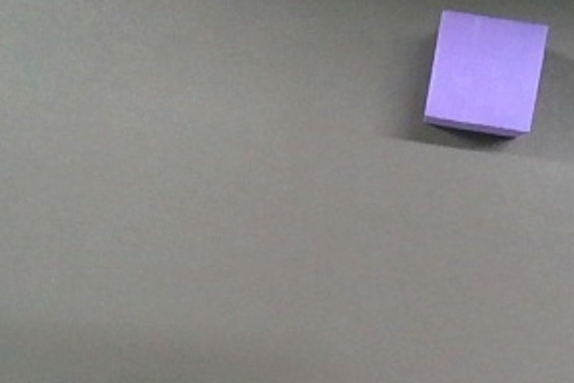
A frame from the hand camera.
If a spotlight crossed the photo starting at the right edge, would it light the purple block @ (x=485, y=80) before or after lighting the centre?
Before
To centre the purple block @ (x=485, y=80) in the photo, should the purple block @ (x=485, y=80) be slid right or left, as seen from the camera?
Left
